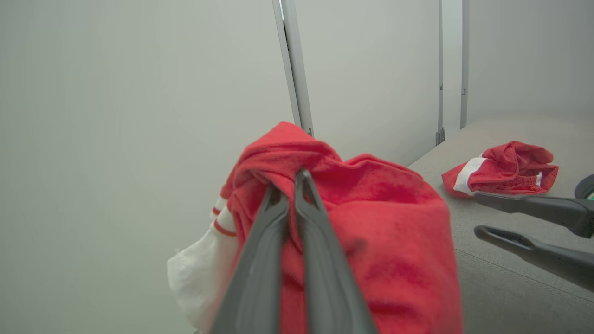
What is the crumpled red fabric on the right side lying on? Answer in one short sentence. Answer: It is lying on a grey surface.
How much distance separates the camera from the spot at (500, 282), in m? A rough figure will do. Just the number. Answer: 0.33
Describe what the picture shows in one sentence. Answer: A gripper holds up a red and white piece of fabric, while another red and white piece lies on a grey surface near a second gripper at the right.
Would you say the spot at (542, 142) sits under 2 m away from the camera? (yes/no) Answer: Yes.
Give me the range from the camera to the spot at (488, 15). Give it in m. A rough figure will do. Just the number. Answer: 1.02
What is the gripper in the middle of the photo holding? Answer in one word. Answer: Cloth
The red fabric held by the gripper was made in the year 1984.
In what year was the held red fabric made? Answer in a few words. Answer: In 1984
